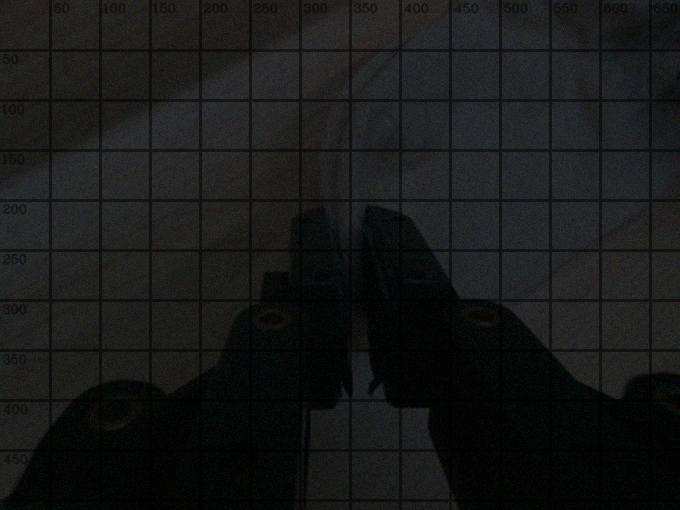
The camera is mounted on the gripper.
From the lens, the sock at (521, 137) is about 13.2cm away.
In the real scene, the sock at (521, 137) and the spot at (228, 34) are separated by 8.6cm, point to point.
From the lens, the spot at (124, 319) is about 10.5cm away.
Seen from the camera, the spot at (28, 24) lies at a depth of 10.7cm.
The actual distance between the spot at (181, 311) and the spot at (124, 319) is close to 1.3cm.
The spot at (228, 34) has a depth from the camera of 12.3cm.
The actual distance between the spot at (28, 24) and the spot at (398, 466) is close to 14.4cm.
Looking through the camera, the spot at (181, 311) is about 10.9cm away.
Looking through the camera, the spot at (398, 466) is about 11.9cm away.
